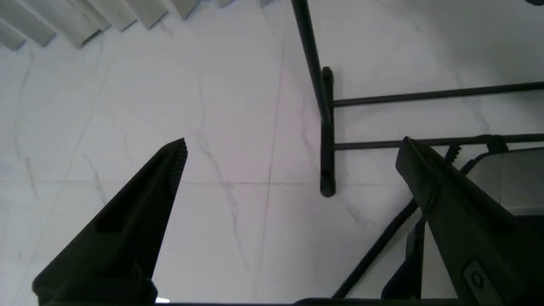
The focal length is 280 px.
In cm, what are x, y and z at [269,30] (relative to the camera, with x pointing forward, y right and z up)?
(104.6, -0.1, 46.8)

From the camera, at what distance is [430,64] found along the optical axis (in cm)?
81.0

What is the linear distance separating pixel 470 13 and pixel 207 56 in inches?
35.03

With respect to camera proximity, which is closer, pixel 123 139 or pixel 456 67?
pixel 456 67

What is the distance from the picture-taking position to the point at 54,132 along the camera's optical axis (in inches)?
45.34

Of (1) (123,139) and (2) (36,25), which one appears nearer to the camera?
(1) (123,139)

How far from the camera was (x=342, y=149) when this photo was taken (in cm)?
77.6

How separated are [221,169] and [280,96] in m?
0.305

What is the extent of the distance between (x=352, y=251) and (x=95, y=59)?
135.6 centimetres

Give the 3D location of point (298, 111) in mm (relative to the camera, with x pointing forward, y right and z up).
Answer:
(869, 90, 131)

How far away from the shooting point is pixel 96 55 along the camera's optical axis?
1.284 meters

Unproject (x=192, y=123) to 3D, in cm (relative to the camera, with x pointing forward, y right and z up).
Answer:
(96.8, -27.1, 10.5)

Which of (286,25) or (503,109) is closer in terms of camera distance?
(503,109)

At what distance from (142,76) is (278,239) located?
87.3cm

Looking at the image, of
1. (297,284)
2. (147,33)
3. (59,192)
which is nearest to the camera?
(297,284)

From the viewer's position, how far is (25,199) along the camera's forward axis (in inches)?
40.93

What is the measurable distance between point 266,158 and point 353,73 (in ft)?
1.254

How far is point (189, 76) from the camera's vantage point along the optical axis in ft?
3.498

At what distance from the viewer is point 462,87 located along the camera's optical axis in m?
0.755

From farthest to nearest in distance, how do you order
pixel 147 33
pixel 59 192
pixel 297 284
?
pixel 147 33 → pixel 59 192 → pixel 297 284

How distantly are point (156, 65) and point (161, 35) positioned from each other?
17.2cm

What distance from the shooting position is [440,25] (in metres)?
0.850

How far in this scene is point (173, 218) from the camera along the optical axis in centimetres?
82.4
